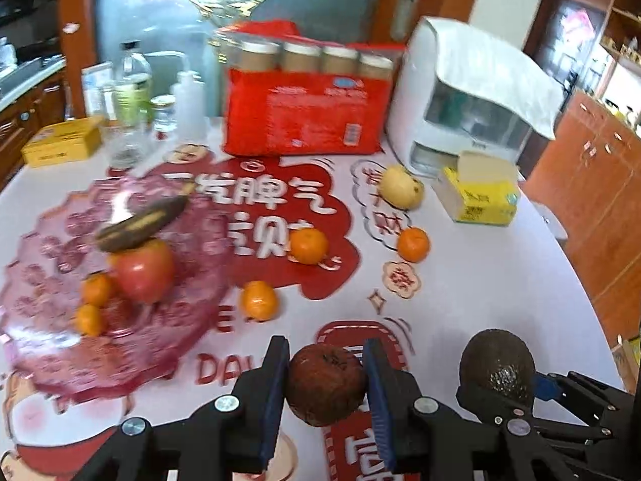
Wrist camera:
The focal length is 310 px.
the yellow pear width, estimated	7 cm
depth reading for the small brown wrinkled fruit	10 cm
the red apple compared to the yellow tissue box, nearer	The red apple
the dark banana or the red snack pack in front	The dark banana
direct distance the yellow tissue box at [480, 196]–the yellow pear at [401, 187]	14 cm
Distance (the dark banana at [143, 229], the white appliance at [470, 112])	52 cm
